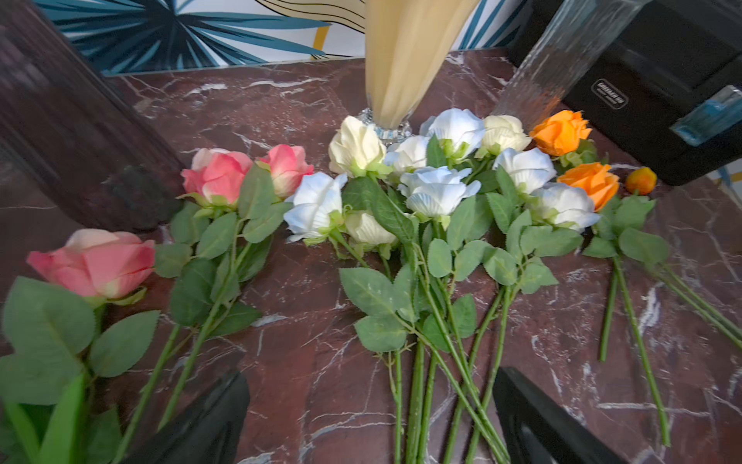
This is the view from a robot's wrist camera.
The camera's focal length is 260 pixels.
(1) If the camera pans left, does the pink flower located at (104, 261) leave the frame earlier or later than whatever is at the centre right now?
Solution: Later.
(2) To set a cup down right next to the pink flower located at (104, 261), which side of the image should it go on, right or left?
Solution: Left.
